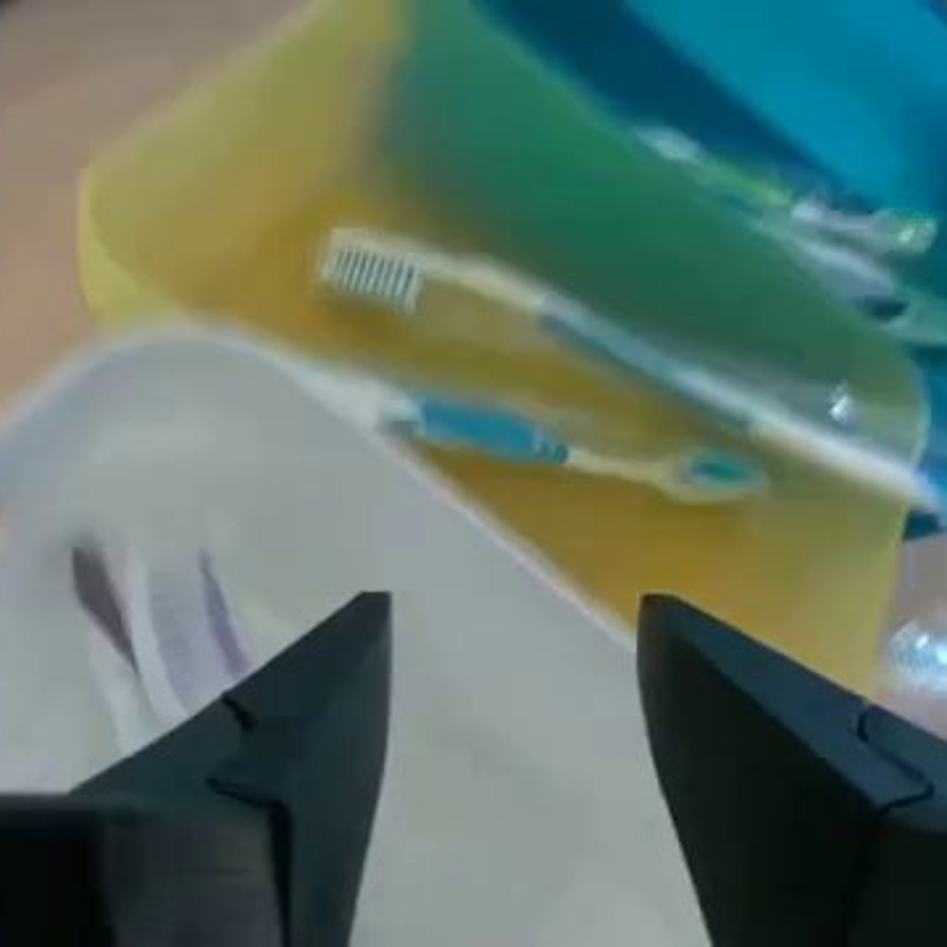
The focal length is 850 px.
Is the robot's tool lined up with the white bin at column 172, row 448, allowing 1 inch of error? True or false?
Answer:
False
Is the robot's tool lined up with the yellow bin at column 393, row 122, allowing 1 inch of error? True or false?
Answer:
False
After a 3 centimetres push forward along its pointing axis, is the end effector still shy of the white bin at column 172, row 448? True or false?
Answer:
True
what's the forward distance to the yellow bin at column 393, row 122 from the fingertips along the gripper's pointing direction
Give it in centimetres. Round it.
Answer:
Around 17 centimetres
